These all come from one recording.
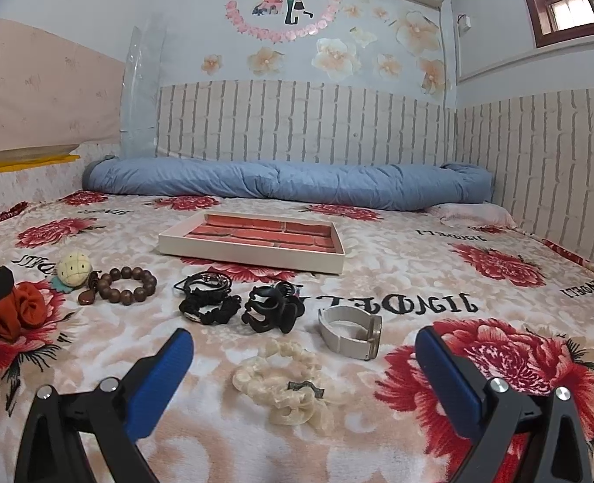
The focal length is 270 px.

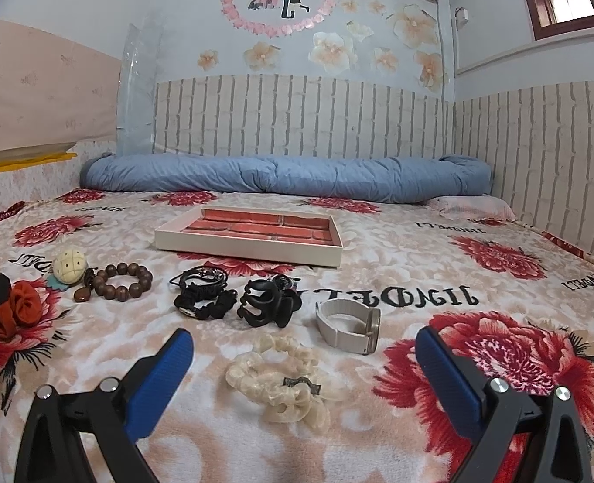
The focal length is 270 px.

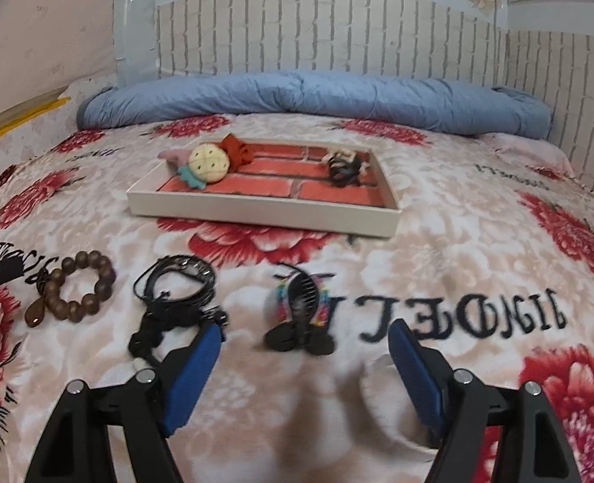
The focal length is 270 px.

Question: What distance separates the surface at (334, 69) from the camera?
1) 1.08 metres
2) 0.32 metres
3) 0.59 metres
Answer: 1

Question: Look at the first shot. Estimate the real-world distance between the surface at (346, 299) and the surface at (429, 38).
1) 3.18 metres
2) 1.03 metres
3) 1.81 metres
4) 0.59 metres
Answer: 3

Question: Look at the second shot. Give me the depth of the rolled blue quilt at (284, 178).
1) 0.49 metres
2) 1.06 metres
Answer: 2

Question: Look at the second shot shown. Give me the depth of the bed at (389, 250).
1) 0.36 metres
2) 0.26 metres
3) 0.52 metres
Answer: 3

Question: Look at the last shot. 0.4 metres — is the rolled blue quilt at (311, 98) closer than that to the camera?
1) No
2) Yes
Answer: 1

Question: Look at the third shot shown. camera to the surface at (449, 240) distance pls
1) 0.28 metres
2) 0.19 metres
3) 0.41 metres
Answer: 1

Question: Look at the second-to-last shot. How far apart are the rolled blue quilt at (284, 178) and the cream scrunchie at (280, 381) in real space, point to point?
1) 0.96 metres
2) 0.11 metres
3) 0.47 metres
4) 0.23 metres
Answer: 1

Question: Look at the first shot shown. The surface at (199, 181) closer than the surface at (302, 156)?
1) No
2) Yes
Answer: 2

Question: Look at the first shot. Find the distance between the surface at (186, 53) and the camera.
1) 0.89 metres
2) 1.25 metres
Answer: 2

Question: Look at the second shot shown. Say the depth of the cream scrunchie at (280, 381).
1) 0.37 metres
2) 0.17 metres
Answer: 2

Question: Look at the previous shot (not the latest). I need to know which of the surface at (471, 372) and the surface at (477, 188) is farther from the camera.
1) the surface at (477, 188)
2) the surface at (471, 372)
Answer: 1

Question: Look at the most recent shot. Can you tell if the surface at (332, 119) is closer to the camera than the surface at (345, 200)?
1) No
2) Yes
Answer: 1

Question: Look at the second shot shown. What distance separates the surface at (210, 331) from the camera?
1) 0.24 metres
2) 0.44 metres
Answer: 1

